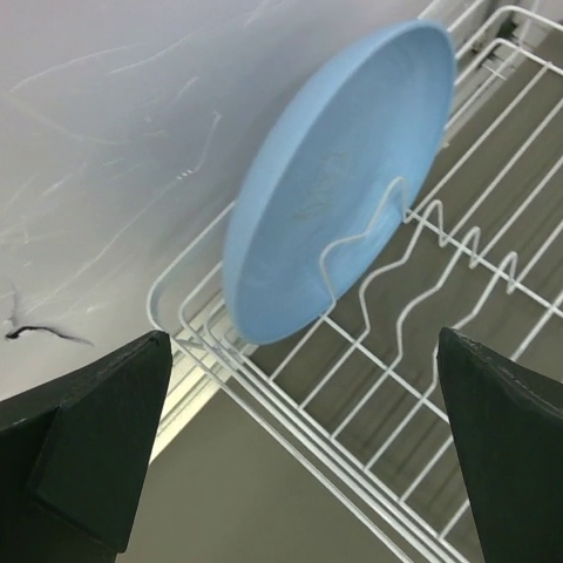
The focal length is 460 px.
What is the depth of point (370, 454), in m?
0.315
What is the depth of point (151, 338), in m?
0.135
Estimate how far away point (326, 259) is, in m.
0.319
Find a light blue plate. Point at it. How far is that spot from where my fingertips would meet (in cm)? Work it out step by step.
Where the fingertips would meet: at (302, 341), depth: about 14.9 cm
Light blue plate: at (365, 122), depth: about 26.1 cm
Forward = object depth - fingertip depth = 26.1 - 14.9 = 11.2 cm
Right of the fingertips: about 3.7 cm
Down from the fingertips: about -11.0 cm
Total distance = sqrt(forward^2 + right^2 + down^2) = sqrt(11.2^2 + 3.7^2 + (-11.0)^2) = 16.1 cm
